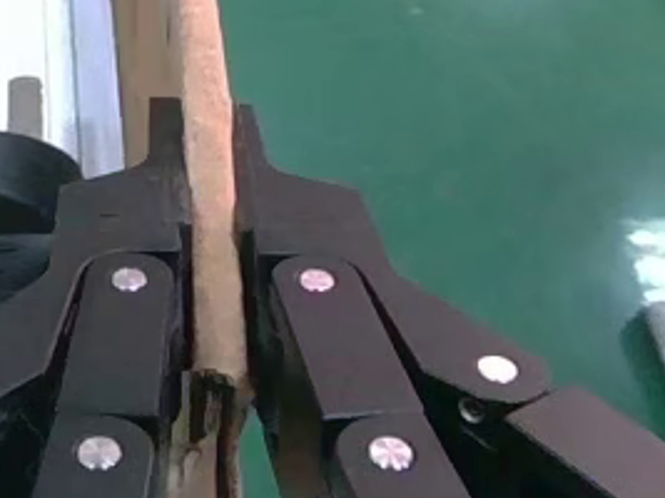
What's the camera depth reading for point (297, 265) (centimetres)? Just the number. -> 11.9
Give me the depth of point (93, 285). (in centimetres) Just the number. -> 11.2
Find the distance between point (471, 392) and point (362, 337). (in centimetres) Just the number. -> 1.1
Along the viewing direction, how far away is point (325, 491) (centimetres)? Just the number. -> 9.7
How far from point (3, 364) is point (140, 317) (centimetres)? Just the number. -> 1.4
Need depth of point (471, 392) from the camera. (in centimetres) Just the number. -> 10.3
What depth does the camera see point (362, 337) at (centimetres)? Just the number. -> 10.8
